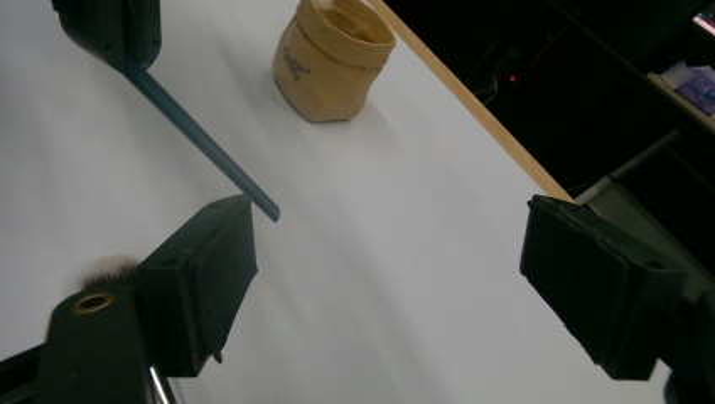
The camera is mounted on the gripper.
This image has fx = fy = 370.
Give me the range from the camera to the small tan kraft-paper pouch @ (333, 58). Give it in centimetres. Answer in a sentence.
Its depth is about 25.6 cm.
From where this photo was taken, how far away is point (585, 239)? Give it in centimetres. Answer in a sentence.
I'd estimate 7.6 cm.
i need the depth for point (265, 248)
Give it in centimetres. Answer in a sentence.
Point (265, 248) sits about 20.5 cm away.
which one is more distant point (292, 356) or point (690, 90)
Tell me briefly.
Point (690, 90), by depth.
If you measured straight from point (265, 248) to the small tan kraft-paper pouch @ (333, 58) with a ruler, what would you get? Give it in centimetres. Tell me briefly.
Just about 14.1 cm.
